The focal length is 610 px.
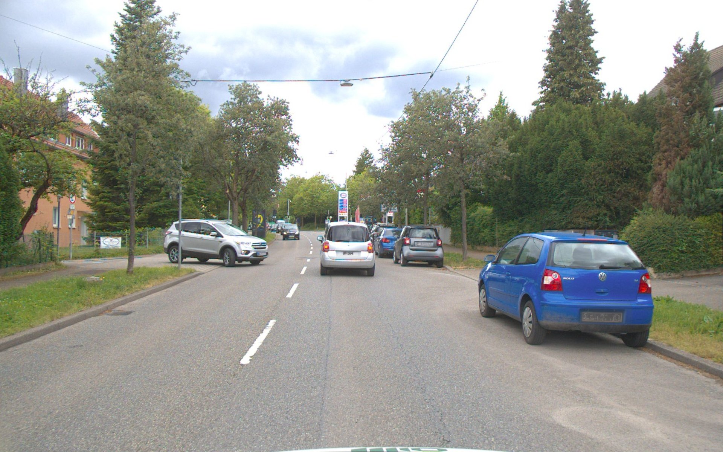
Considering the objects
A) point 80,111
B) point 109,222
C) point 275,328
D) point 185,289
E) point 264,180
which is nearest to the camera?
point 275,328

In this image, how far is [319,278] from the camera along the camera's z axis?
56.0 ft

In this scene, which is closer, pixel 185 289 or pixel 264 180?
pixel 185 289

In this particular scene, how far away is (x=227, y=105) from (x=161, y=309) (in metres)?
30.7

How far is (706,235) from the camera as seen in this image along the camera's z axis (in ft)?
54.8

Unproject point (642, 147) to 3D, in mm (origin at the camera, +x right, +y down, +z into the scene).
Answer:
(10164, -2630, 22499)

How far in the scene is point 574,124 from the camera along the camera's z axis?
2357 centimetres

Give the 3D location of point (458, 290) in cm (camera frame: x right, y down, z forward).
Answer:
(221, 157, 1467)

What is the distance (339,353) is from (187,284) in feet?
33.1

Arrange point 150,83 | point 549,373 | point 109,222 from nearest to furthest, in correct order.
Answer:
point 549,373 < point 150,83 < point 109,222

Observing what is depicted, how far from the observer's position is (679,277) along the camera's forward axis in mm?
16228

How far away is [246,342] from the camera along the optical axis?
791 cm

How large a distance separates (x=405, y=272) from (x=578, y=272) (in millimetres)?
12342

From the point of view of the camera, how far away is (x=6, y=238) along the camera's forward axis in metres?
16.0

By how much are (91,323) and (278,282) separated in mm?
6555

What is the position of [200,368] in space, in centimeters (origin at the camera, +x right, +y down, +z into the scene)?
(-181, 151, 657)

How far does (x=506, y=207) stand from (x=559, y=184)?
5481mm

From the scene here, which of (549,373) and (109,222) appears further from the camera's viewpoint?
(109,222)

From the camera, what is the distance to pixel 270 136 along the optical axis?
3955 centimetres

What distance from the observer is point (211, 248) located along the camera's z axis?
2352 cm

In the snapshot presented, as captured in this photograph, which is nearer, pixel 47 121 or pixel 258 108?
pixel 47 121

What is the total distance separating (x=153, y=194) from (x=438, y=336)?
3274 cm

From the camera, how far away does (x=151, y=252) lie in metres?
31.3
